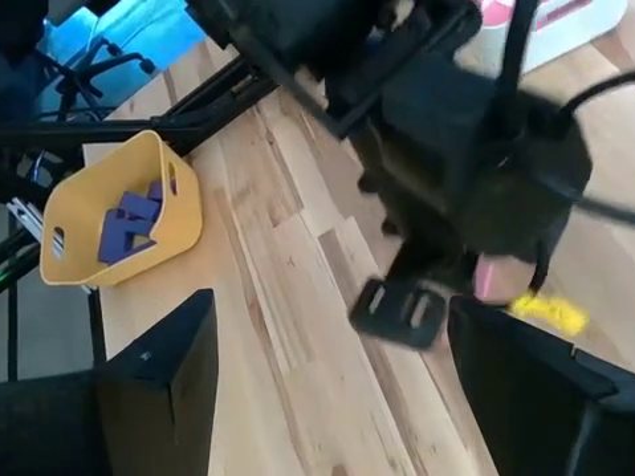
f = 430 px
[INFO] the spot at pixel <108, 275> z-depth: 0.527 meters
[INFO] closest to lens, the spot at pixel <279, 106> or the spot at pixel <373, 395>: The spot at pixel <373, 395>
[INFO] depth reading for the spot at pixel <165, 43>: 2.222 meters
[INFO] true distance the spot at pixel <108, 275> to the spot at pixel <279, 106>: 0.296 meters
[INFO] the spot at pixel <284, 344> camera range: 0.430 meters
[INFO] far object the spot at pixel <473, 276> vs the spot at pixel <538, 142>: The spot at pixel <473, 276>
